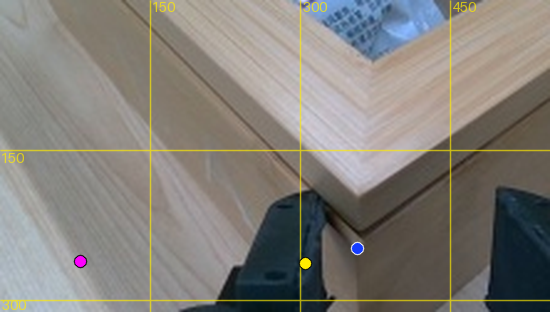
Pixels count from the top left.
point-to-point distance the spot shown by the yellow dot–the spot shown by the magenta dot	14.1 centimetres
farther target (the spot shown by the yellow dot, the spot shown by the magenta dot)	the spot shown by the magenta dot
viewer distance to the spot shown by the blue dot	8.4 centimetres
